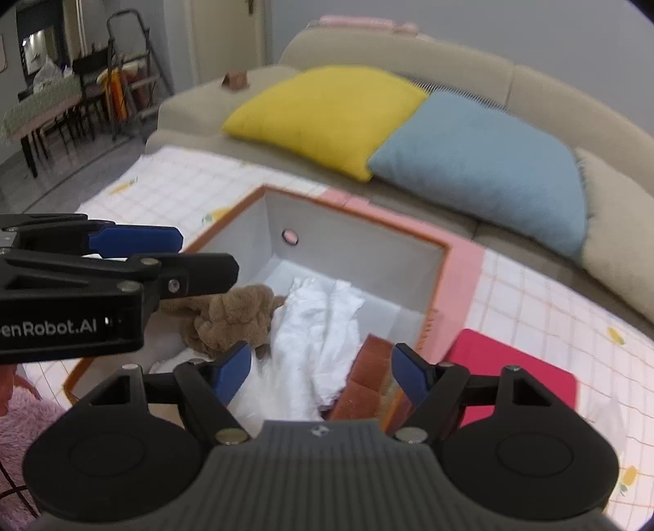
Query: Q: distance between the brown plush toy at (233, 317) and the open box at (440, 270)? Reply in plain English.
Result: The distance is about 17.7 cm.
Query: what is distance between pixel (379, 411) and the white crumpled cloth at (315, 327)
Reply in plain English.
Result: 8.0 cm
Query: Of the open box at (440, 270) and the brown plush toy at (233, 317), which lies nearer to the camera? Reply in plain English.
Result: The brown plush toy is closer to the camera.
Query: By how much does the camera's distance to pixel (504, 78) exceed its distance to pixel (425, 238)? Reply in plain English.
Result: Depth difference is 49.2 cm.
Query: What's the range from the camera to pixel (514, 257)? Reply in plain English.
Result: It's roughly 45.0 cm from the lens.
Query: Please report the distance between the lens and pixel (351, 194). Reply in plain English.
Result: That's 53.9 cm.
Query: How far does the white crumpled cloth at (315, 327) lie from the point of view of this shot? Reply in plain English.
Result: Depth: 22.8 cm.
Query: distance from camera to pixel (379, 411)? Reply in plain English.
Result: Close to 18.0 cm.
